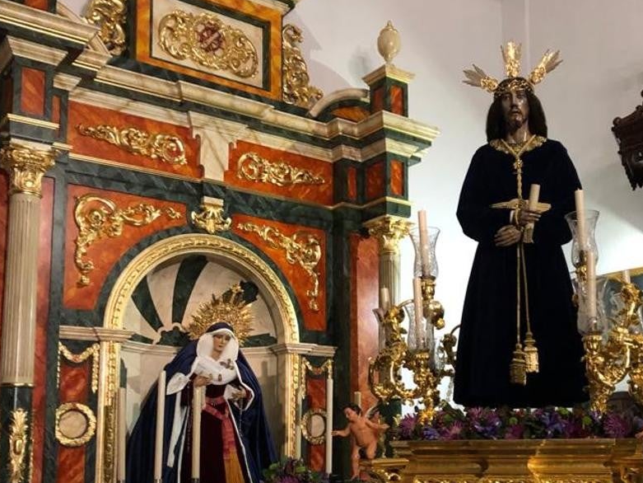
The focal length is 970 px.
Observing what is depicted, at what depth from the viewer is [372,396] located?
767cm

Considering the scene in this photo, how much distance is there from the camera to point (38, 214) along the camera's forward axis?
6195 millimetres

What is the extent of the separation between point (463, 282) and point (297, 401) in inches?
104

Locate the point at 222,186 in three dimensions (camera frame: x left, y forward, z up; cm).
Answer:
(74, 734, 41)

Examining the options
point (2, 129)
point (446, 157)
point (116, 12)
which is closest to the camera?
point (2, 129)

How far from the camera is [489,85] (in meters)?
4.23

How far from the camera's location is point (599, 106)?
9104mm

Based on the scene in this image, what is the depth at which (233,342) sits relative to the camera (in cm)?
668

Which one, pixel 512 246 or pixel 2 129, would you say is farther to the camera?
pixel 2 129

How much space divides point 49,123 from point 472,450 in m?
3.95

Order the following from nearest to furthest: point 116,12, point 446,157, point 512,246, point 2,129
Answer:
point 512,246, point 2,129, point 116,12, point 446,157

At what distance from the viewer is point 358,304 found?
7781mm

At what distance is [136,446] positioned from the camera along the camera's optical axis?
21.7 ft

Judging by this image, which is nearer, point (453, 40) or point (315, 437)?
point (315, 437)

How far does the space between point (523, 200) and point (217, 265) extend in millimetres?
3971

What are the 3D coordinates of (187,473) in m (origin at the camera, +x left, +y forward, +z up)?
(0.89, 6.53, -1.54)

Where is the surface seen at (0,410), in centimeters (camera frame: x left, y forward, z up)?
(190, 586, -100)

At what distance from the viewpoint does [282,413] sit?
735cm

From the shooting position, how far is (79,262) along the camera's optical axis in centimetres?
663

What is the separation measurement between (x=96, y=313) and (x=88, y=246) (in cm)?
46

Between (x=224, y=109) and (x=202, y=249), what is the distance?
1076 millimetres

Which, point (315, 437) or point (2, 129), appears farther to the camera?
point (315, 437)

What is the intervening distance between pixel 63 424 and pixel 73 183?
5.30 ft
